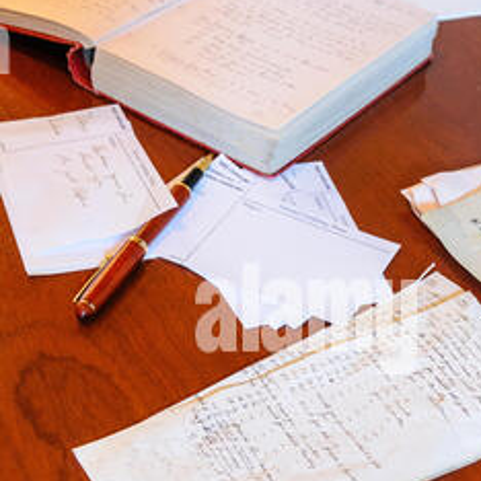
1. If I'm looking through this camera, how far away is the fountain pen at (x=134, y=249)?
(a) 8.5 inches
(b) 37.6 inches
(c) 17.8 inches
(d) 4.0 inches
b
